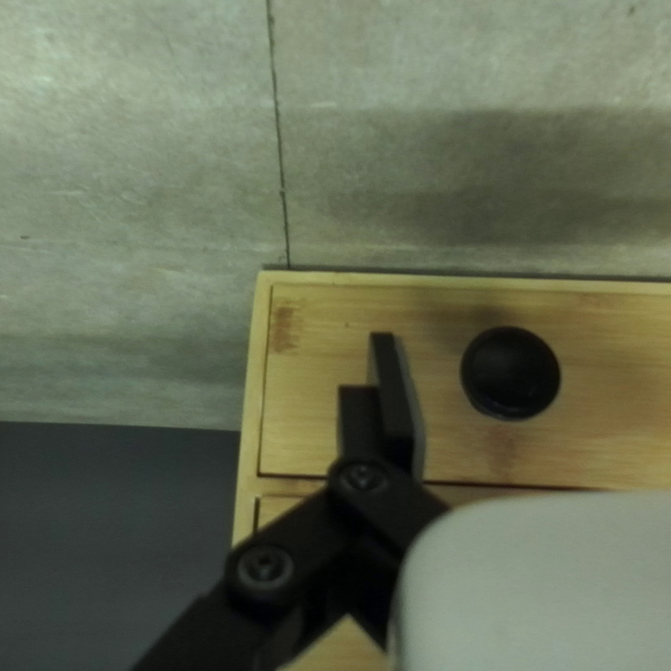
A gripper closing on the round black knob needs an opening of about 1.2 inches.
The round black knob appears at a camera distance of 8.0 inches.
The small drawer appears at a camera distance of 8.8 inches.
